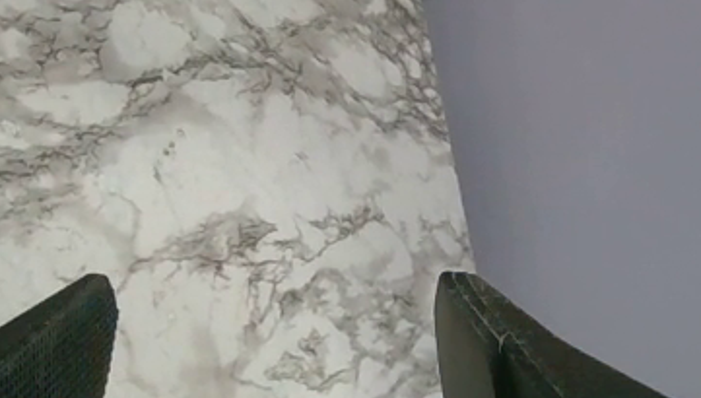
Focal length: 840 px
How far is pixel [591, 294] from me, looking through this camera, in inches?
32.0 inches
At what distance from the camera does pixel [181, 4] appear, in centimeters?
54.1 centimeters
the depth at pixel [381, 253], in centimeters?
68.7 centimeters
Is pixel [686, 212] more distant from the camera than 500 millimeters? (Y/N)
Y
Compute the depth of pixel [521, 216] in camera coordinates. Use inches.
33.3 inches
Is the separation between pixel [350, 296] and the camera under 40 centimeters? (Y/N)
N
